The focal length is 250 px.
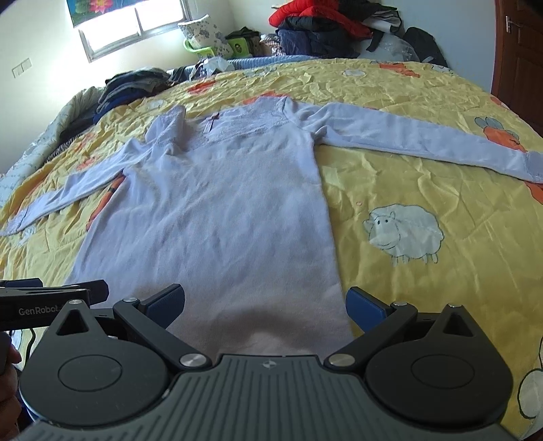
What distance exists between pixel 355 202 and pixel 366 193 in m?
0.02

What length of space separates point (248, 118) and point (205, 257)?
284mm

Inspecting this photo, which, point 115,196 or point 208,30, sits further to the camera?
point 208,30

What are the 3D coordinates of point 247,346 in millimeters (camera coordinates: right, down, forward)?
(-14, 80, 156)

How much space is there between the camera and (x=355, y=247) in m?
0.20

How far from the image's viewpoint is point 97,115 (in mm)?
766

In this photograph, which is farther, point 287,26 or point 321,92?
point 287,26

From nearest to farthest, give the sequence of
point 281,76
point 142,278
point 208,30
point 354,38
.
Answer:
point 142,278, point 281,76, point 354,38, point 208,30

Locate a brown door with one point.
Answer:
[523,51]

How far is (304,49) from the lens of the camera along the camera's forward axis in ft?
4.16

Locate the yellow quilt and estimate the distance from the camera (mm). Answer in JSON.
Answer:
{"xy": [424, 163], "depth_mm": 252}

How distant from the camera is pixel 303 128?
33.8 centimetres

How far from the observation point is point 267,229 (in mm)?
220

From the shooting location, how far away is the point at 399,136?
29.7cm

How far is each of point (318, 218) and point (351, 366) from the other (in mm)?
168

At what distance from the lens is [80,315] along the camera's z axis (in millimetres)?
65

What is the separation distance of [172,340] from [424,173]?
28.4 centimetres

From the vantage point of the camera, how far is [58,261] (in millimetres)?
257

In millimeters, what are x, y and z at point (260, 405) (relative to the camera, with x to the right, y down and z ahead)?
(-2, 36, 42)
